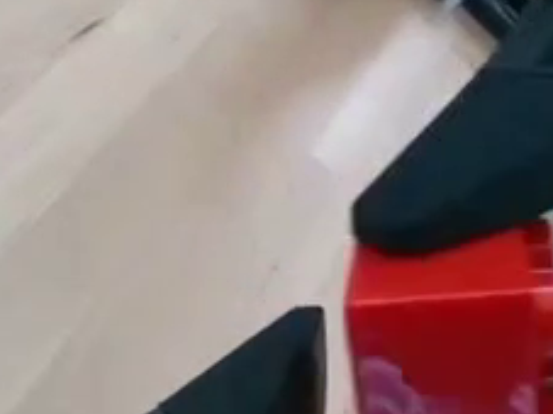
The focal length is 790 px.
The nearer to the camera, of the point at x=390, y=322 and the point at x=113, y=376, is the point at x=390, y=322.
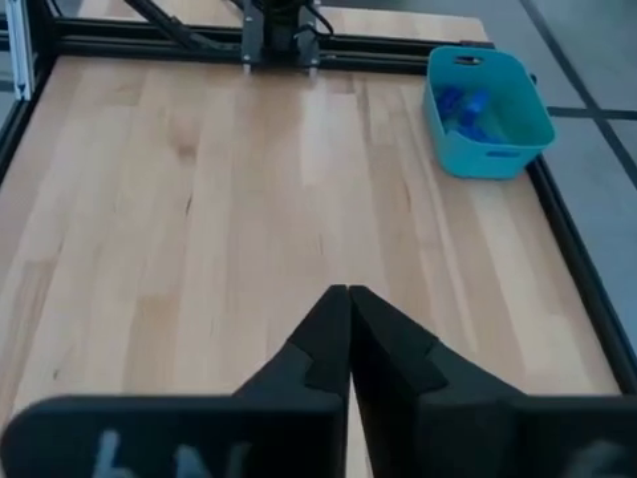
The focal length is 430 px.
The nearer to the camera, of the point at x=579, y=108 and the point at x=202, y=391, is the point at x=202, y=391.
